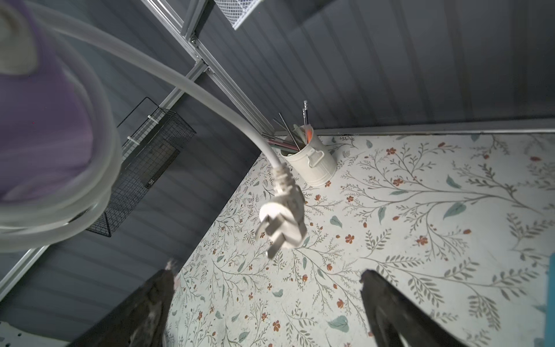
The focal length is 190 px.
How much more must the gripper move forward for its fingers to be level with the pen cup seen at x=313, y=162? 0.335 metres.
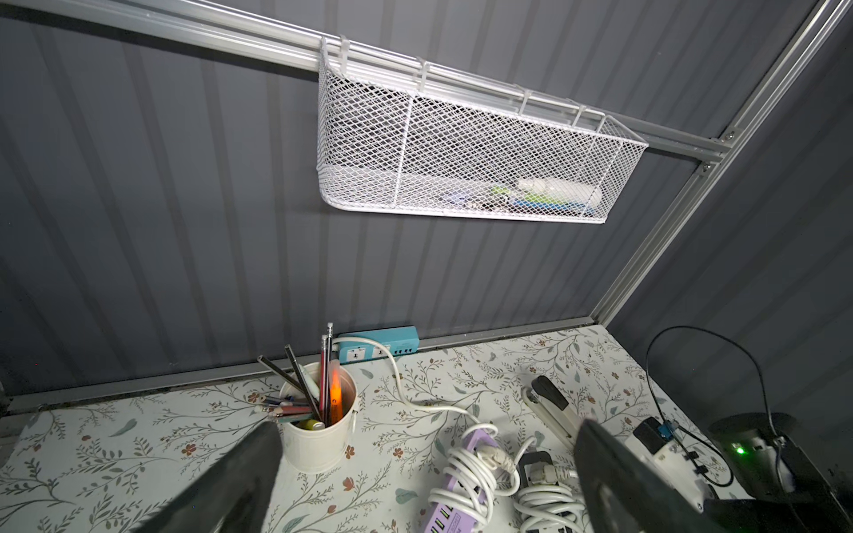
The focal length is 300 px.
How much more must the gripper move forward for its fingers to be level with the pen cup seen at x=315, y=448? 0.174 metres.
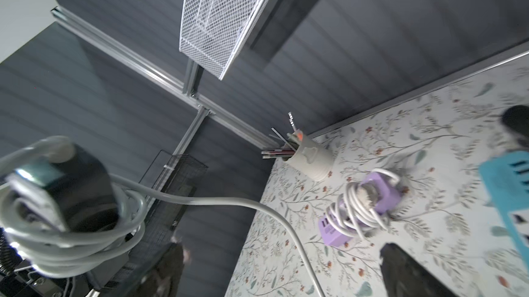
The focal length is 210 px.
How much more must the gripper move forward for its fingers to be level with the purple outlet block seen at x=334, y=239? 0.196 metres.
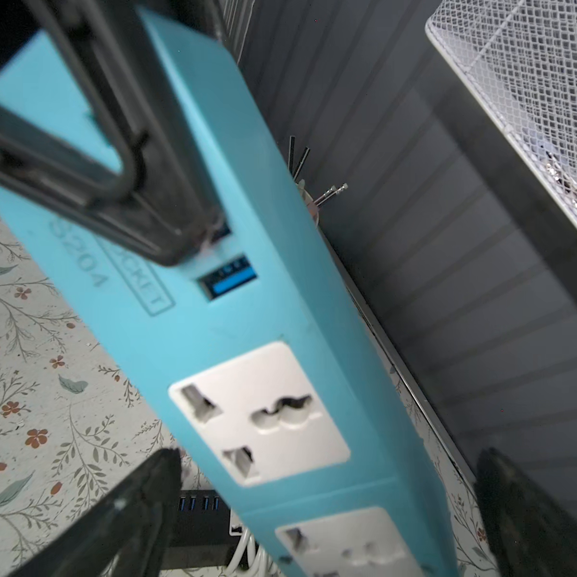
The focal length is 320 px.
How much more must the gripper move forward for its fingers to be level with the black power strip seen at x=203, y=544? 0.097 metres.
